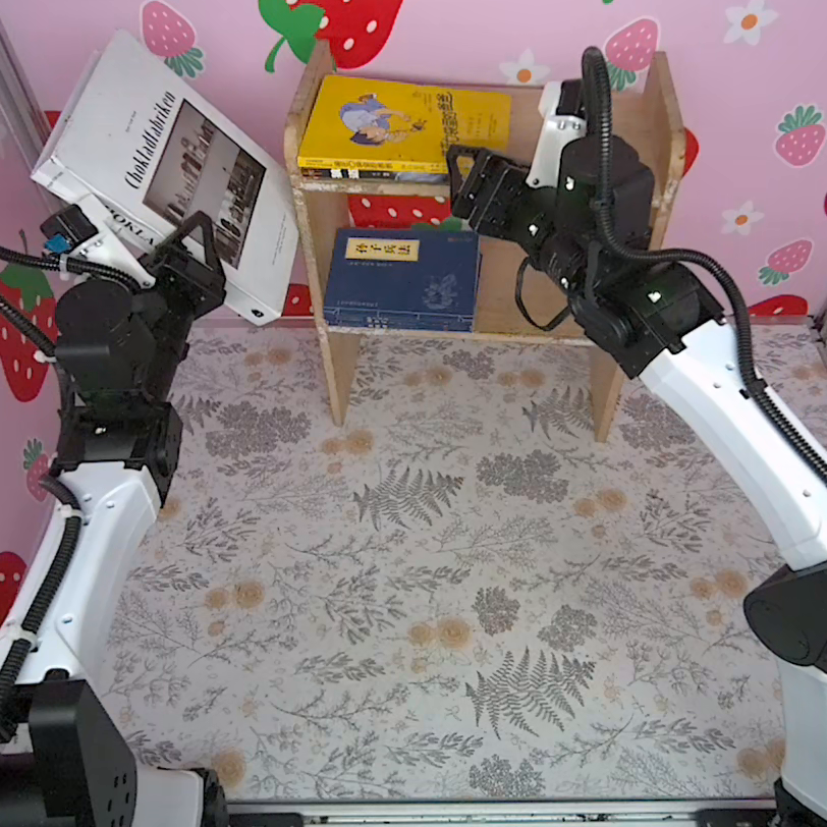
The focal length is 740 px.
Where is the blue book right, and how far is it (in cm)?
(377, 280), 93.1 cm
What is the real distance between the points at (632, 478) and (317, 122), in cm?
63.2
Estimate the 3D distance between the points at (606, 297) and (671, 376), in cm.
7.6
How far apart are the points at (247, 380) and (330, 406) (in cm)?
17.1
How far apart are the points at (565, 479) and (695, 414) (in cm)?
51.5
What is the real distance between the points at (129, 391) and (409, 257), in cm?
44.9
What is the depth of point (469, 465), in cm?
106.6
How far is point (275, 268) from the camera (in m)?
0.792
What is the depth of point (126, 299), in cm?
56.3
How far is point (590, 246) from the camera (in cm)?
55.5
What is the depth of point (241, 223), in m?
0.769
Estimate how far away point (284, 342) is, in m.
1.232
